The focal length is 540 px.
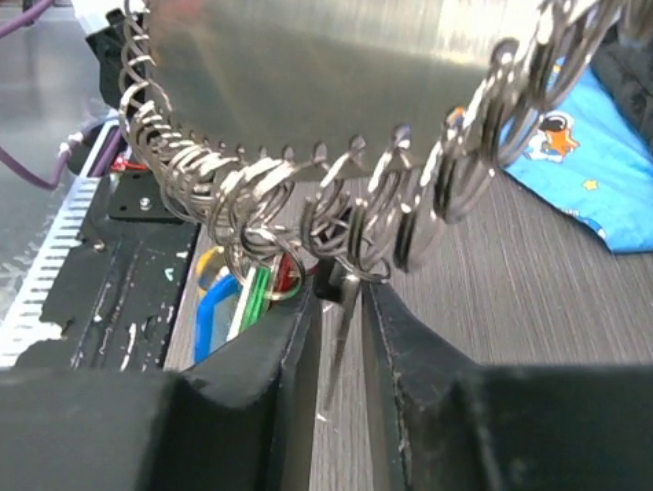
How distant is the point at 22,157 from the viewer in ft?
1.791

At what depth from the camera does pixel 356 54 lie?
0.094 metres

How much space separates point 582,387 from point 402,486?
35mm

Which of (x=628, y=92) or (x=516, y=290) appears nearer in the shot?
(x=516, y=290)

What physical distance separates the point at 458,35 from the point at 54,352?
40.8 cm

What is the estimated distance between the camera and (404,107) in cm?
8.5

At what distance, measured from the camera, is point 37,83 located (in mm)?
630

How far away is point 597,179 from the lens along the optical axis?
475 mm

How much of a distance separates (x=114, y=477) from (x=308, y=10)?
9.5 centimetres

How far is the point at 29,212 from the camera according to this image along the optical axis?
0.494 meters

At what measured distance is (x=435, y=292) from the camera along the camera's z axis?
425 millimetres

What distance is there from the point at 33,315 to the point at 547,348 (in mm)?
388

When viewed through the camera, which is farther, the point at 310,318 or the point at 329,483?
the point at 329,483

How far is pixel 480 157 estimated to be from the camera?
0.068m

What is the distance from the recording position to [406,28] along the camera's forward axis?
0.084 metres

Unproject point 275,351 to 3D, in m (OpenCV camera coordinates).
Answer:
(-0.008, 0.017, 0.091)

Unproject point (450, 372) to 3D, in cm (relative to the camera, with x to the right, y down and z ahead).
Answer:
(1.8, 1.9, 8.0)

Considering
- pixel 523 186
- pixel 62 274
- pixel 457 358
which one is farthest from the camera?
pixel 523 186

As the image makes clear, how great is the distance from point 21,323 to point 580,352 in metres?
0.418

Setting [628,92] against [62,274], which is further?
[628,92]

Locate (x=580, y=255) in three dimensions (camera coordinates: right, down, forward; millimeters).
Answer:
(212, 8, 441)

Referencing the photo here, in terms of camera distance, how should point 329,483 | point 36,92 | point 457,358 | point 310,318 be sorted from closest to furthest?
1. point 457,358
2. point 310,318
3. point 329,483
4. point 36,92
